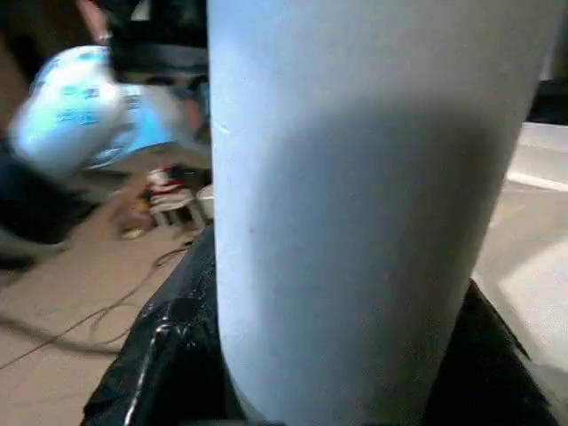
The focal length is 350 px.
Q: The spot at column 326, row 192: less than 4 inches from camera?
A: yep
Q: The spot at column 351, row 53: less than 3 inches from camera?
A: yep
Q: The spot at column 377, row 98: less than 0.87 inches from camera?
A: nope
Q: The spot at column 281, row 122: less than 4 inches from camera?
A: yep
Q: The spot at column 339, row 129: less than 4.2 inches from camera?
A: yep
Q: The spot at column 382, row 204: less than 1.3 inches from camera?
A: nope
